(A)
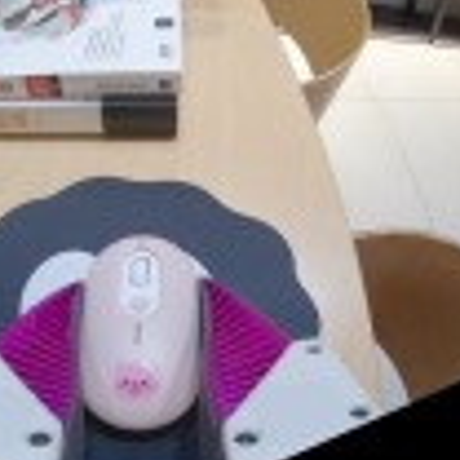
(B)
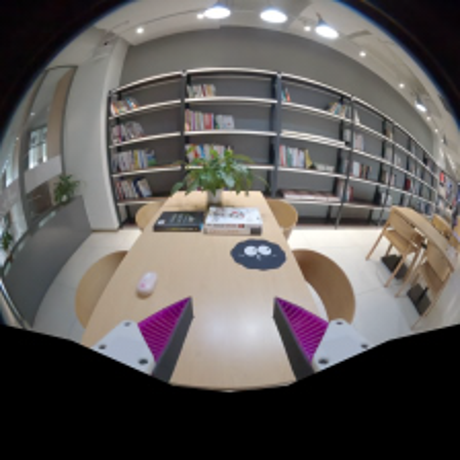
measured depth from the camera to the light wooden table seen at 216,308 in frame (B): 18.8 inches
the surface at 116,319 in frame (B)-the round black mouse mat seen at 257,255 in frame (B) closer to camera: The surface at 116,319 in frame (B)
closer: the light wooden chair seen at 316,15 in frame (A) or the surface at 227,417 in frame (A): The surface at 227,417 in frame (A)
